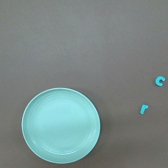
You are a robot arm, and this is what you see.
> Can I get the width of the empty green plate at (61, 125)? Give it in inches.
It's about 7.8 inches across.
